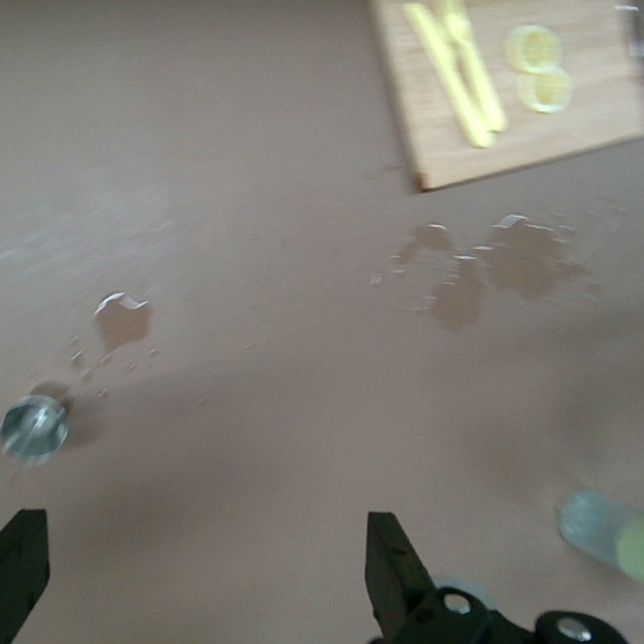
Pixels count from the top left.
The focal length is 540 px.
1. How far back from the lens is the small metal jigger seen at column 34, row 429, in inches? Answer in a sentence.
The camera sees the small metal jigger seen at column 34, row 429 at a depth of 19.9in.
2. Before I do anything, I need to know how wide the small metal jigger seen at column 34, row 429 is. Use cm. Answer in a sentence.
The physical width of the small metal jigger seen at column 34, row 429 comes out to 6.0cm.
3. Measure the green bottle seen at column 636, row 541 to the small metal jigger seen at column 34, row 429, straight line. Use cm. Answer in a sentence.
Measured in 3D, the distance from the green bottle seen at column 636, row 541 to the small metal jigger seen at column 34, row 429 is 63.9cm.
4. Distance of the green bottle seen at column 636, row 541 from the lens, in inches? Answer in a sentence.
In this image, the depth of the green bottle seen at column 636, row 541 is roughly 22.7in.
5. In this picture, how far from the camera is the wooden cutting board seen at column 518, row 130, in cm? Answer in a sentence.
In camera coordinates, the wooden cutting board seen at column 518, row 130 has a depth of 61.1cm.
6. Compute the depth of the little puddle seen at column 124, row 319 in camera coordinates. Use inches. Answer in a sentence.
Looking through the camera, the little puddle seen at column 124, row 319 is about 20.9in away.
